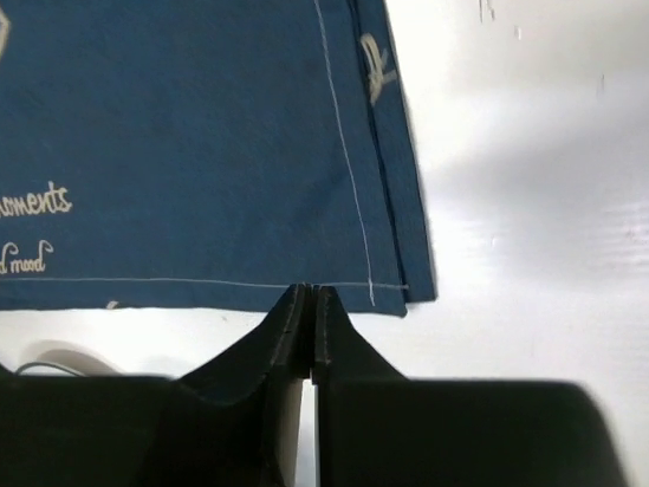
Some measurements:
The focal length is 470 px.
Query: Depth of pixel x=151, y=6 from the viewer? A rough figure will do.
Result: Approximately 22 centimetres.
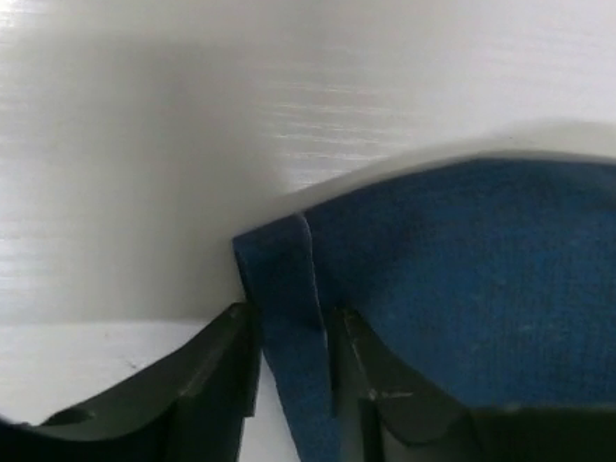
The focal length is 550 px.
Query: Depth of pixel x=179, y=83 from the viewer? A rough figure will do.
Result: Approximately 11 centimetres.
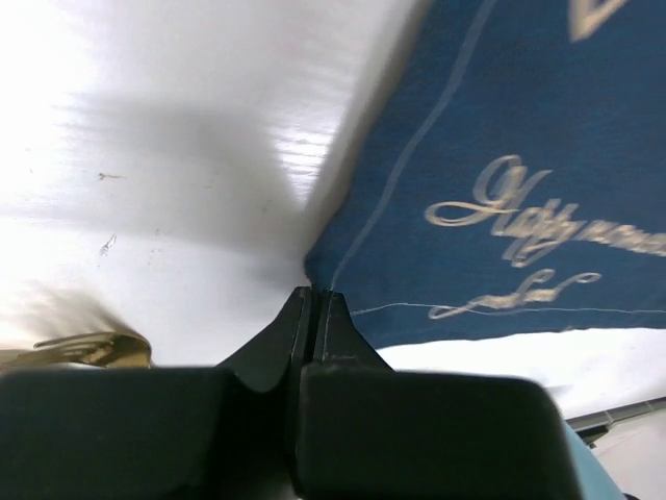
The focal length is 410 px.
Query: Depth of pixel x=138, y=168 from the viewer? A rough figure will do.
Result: Approximately 11 centimetres.
